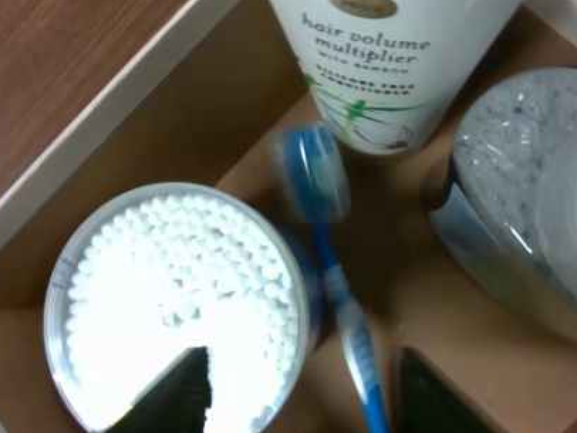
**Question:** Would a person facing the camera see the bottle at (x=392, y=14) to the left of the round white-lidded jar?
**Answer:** yes

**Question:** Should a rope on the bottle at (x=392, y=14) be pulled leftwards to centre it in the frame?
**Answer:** yes

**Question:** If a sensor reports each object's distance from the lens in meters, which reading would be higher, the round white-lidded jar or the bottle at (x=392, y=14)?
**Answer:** the round white-lidded jar

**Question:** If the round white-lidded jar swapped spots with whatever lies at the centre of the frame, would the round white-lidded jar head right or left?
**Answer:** right

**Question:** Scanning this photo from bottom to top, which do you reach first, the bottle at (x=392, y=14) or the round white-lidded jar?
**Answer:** the round white-lidded jar

